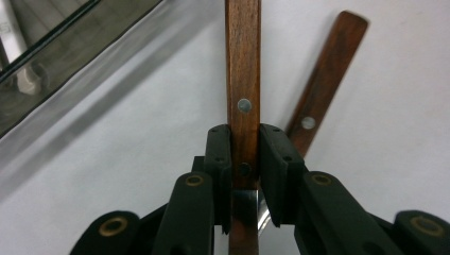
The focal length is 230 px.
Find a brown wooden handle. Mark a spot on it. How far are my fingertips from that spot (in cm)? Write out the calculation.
Where the fingertips would meet: pixel (244, 143), depth ≈ 11.4 cm
Brown wooden handle: pixel (350, 24), depth ≈ 11.4 cm
Ahead = object depth - fingertip depth = 11.4 - 11.4 = 0.0 cm
Right of the fingertips ≈ 5.3 cm
Down from the fingertips ≈ -5.9 cm
Distance = √(ahead² + right² + down²) = √(0.0² + 5.3² + (-5.9)²) = 7.9 cm
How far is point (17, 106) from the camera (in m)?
0.10
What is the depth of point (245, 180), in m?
0.09
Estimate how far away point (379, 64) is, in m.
0.12
